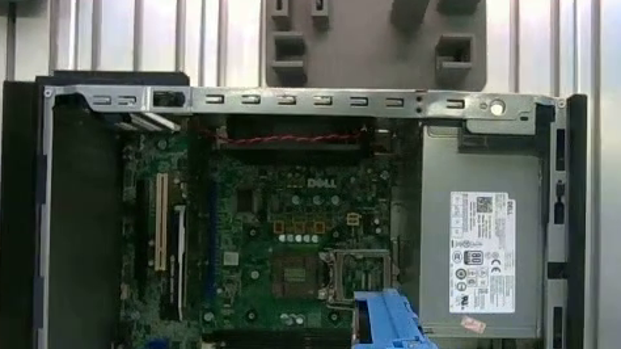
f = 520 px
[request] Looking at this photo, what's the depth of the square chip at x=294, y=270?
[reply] 47.2 cm from the camera.
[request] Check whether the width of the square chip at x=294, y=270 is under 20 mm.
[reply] No
